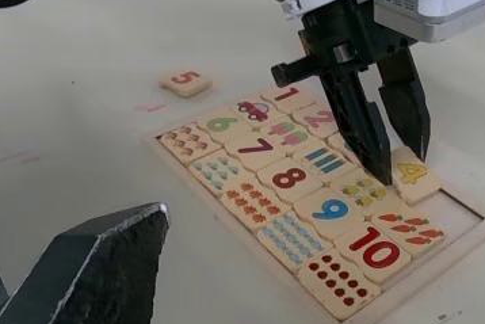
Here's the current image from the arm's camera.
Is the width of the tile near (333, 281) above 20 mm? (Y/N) Y
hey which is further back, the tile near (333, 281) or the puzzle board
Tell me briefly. It's the puzzle board.
